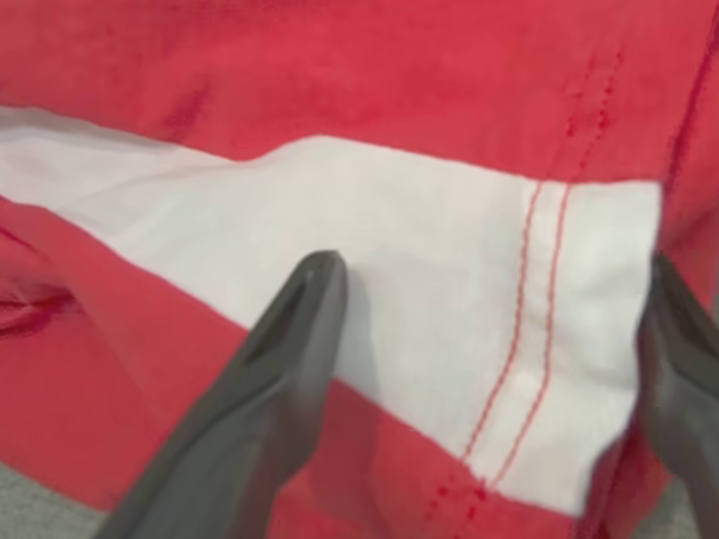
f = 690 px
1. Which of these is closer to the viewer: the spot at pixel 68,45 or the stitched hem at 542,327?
the stitched hem at 542,327
